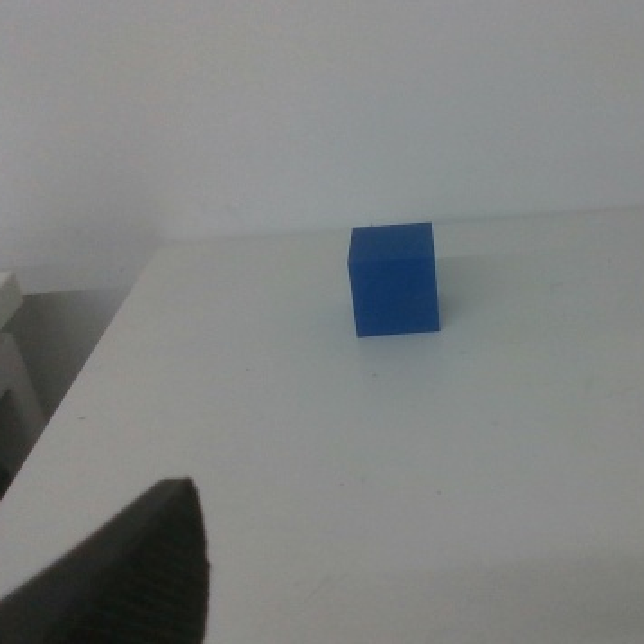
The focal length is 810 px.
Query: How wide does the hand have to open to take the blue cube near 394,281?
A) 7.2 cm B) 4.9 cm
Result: B) 4.9 cm
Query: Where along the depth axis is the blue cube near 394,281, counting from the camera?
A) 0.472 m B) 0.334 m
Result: A) 0.472 m
